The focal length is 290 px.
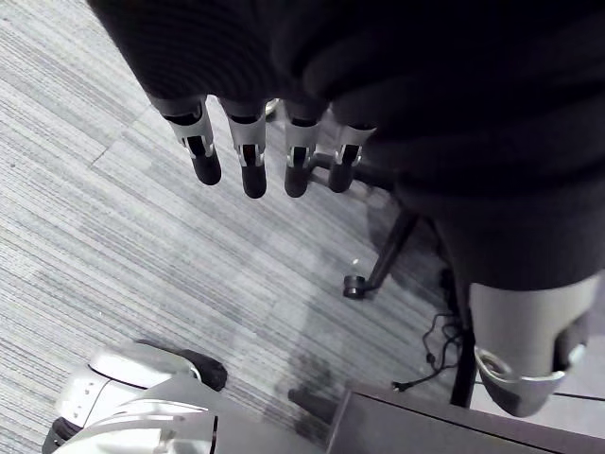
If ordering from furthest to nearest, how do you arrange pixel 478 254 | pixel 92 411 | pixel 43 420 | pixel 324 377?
pixel 324 377 > pixel 43 420 > pixel 92 411 > pixel 478 254

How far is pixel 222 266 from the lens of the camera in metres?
0.63

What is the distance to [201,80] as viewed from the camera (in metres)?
0.07

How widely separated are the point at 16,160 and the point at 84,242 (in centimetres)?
19.8

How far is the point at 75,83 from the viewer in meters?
0.60

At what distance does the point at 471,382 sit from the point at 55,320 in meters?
0.90

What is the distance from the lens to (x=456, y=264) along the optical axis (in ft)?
0.21

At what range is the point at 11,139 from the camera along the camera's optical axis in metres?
0.53

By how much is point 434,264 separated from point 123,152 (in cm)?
85.9

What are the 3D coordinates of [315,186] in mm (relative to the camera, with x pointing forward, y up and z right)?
(768, 131, 14)

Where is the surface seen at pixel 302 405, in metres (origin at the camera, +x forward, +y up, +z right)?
(0.607, -0.362, -0.017)

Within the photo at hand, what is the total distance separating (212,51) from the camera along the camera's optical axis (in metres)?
0.06

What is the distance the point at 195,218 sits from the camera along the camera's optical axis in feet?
2.06

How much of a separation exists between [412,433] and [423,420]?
0.02m

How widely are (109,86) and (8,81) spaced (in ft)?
0.57

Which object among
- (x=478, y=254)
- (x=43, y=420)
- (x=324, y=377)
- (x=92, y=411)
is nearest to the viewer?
(x=478, y=254)

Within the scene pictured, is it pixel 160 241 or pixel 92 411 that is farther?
pixel 160 241

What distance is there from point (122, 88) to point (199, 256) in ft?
1.36

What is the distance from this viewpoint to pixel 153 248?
0.58 m

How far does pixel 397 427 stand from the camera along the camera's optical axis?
1.086 ft

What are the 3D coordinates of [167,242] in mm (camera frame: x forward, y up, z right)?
(597, -15, -298)

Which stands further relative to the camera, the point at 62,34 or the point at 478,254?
the point at 62,34

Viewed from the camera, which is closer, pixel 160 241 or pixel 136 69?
pixel 136 69
